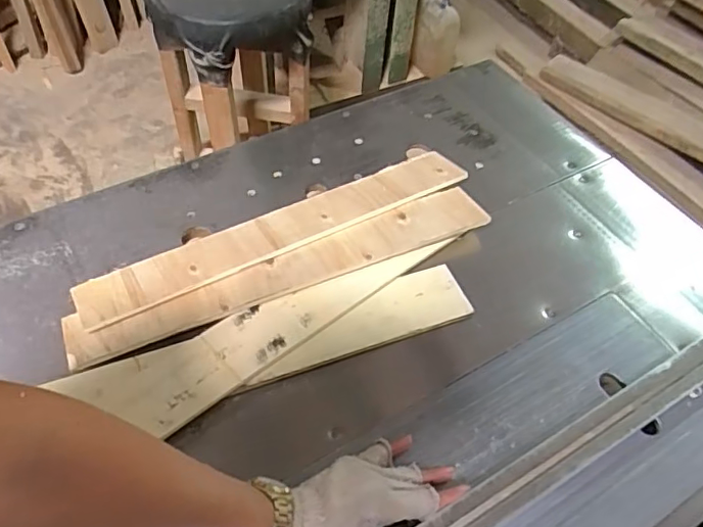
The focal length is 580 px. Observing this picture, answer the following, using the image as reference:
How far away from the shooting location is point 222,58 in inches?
43.05

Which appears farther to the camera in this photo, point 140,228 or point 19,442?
point 140,228

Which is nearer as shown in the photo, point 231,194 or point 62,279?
point 62,279

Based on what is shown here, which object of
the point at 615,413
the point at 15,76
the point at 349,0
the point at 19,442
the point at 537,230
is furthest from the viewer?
the point at 15,76

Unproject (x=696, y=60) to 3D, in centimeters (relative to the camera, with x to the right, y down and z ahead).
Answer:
(89.5, -52.6, 149.8)

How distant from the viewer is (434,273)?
701 mm

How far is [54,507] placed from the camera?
0.317 metres

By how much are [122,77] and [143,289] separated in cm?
151.6

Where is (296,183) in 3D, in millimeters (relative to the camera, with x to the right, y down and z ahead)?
(-75, -111, 797)

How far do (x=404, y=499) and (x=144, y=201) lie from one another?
1.666 ft

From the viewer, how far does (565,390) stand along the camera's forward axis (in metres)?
0.627

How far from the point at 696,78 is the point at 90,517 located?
165.5 centimetres

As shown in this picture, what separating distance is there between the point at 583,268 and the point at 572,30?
146.1 cm

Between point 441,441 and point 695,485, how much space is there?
25.3 cm

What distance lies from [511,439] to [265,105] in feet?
3.207

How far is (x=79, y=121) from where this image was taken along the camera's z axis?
5.846 feet

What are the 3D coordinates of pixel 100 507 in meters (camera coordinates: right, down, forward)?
(-0.148, 0.143, 0.340)

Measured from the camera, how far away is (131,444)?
1.151 ft

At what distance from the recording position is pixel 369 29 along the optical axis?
1597 mm

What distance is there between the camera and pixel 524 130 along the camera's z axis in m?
0.863

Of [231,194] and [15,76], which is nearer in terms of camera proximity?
[231,194]

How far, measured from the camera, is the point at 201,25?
1.051 metres

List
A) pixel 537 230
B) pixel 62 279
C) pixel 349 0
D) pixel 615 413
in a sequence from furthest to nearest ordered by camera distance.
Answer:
pixel 349 0, pixel 537 230, pixel 62 279, pixel 615 413
